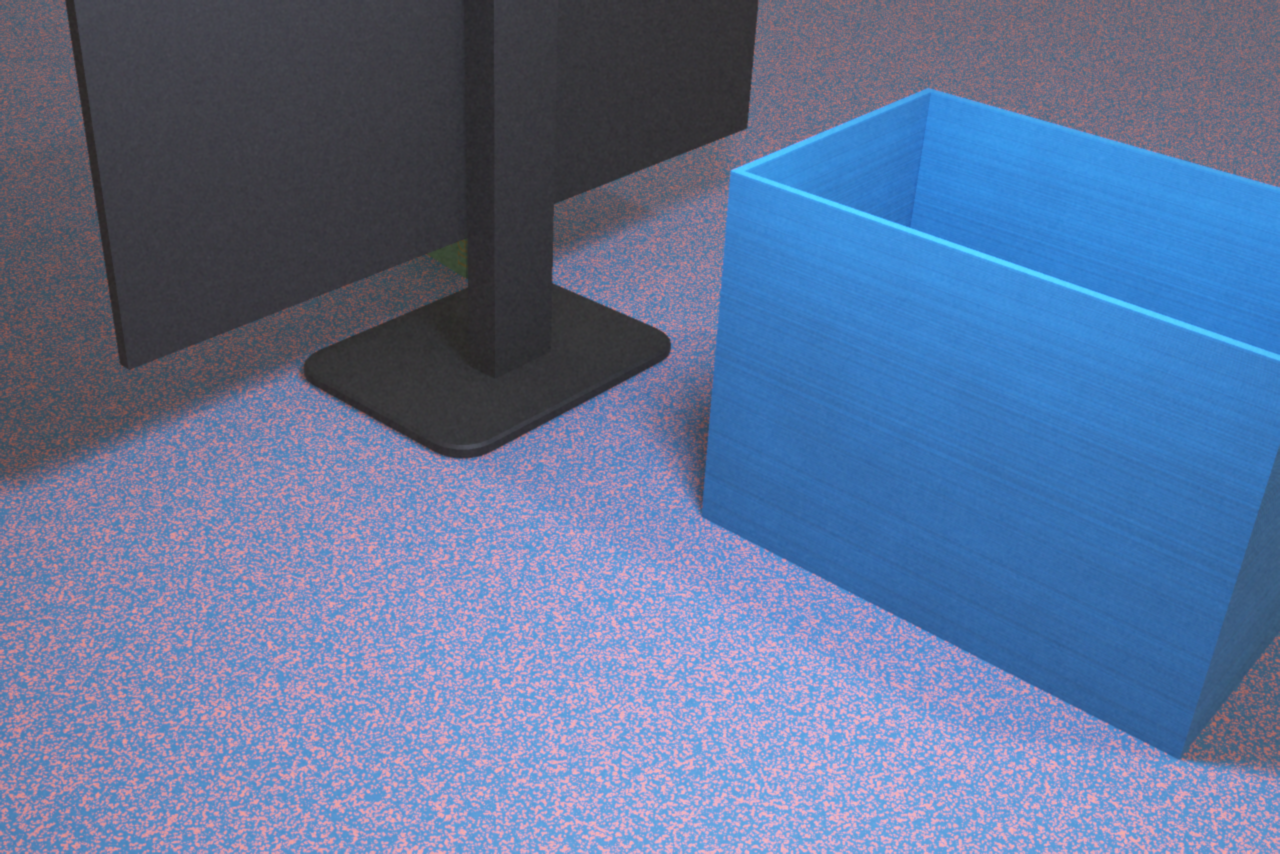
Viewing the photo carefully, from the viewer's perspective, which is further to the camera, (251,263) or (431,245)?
(431,245)

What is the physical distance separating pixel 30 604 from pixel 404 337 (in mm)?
339

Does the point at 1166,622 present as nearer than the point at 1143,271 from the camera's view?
Yes

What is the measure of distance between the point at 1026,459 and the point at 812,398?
0.412 feet

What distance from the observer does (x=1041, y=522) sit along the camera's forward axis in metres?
0.736

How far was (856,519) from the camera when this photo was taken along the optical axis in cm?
81.5

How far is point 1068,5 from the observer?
1935mm

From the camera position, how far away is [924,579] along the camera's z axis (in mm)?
799

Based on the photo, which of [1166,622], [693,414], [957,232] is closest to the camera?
[1166,622]

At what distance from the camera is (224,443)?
0.939 m

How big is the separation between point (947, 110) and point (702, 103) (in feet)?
0.845

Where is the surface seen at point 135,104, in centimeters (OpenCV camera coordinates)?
(-25.2, -16.1, 74.7)

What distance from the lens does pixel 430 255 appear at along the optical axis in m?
1.187

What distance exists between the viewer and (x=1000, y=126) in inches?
34.93

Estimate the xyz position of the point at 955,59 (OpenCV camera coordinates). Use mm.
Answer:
(361, -421, 1709)

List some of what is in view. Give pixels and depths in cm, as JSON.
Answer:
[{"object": "monitor", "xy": [390, 170], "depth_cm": 89.8}]

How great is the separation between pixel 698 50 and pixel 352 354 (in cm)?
33.5

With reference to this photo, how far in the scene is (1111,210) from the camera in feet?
2.825
